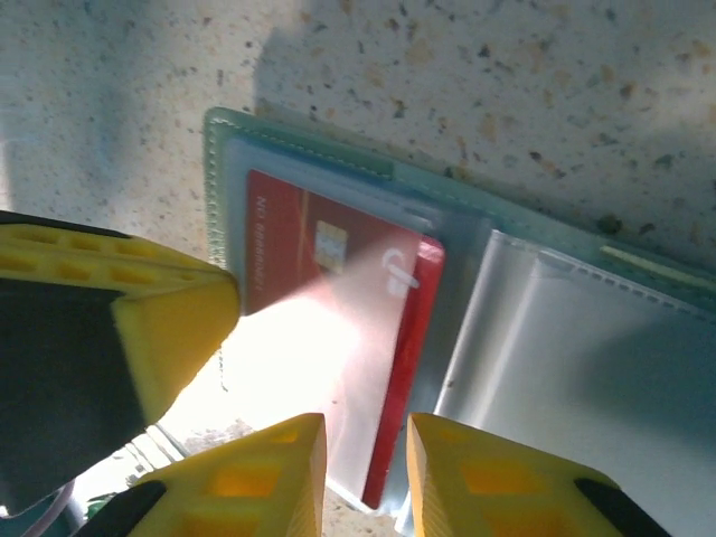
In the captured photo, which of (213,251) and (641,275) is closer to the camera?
(641,275)

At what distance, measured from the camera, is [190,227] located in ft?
0.51

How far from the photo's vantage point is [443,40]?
0.08 metres

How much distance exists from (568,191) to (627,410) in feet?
0.13

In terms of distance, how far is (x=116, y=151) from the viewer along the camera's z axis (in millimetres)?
169

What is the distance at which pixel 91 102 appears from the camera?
169 mm

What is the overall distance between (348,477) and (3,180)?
0.28 meters

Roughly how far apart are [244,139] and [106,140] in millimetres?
94

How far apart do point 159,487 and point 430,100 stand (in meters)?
0.08

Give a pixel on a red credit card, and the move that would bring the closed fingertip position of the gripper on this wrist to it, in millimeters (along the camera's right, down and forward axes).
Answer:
(320,280), offset (-11, -33, 12)

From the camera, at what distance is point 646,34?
0.06 m

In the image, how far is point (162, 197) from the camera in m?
0.16

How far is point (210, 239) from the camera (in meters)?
0.15

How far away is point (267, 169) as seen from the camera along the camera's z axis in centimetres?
10.5

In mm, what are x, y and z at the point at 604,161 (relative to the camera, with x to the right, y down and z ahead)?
(40, -18, 71)

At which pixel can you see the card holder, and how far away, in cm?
[561, 337], 7.8 cm

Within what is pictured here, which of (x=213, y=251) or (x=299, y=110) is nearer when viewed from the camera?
(x=299, y=110)

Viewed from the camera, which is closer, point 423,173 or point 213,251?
point 423,173

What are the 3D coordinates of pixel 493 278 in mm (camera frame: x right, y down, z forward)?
(25, 1, 81)
